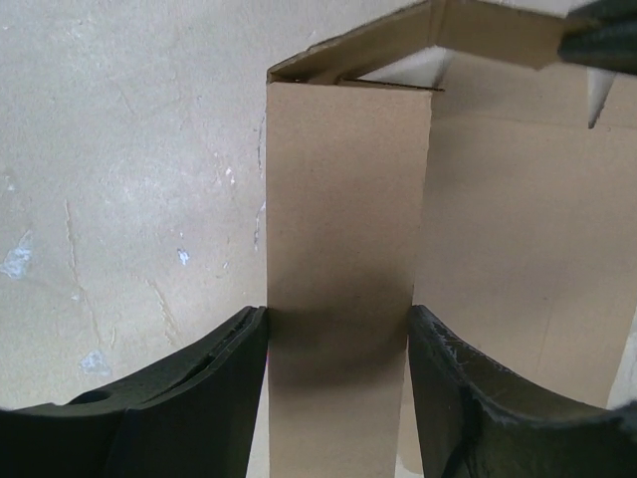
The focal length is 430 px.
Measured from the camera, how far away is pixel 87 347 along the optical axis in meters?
0.26

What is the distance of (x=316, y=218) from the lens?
13.4 cm

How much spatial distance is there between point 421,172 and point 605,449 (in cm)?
10.2

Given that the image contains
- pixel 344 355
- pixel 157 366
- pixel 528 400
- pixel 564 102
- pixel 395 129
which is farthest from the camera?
pixel 564 102

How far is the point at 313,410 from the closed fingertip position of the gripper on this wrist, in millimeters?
36

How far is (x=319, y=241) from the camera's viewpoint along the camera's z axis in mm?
136

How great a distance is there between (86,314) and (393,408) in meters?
0.19

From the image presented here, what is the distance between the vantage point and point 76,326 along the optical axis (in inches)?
9.92

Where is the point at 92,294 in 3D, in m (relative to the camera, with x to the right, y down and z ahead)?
(-0.124, 0.031, 0.247)

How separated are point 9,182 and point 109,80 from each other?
75mm

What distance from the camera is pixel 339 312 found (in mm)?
142

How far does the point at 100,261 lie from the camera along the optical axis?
0.24 metres

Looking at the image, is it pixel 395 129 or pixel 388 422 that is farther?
pixel 388 422

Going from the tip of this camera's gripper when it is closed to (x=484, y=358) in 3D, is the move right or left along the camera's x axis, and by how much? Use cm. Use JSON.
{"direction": "right", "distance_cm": 3.0}

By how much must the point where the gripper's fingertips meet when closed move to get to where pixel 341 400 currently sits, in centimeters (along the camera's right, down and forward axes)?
(0.2, 3.1, 0.3)

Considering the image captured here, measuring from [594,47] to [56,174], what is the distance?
0.24 meters

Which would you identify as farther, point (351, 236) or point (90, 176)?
point (90, 176)

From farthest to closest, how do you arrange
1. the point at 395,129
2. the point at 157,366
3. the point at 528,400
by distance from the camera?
the point at 395,129, the point at 157,366, the point at 528,400

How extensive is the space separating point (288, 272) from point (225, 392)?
0.05 meters

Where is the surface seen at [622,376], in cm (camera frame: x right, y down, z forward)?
(19.7, 8.9, 25.6)

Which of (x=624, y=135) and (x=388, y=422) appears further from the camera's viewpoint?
(x=624, y=135)

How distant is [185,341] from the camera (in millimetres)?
253

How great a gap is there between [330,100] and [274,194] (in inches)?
1.29

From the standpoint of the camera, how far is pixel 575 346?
0.824ft

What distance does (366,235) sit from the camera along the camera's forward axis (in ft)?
0.44

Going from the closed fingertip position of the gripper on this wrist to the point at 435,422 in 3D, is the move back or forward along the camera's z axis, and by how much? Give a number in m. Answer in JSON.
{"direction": "back", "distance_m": 0.056}

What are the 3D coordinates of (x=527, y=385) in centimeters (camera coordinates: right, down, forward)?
(3.9, 2.8, 7.7)
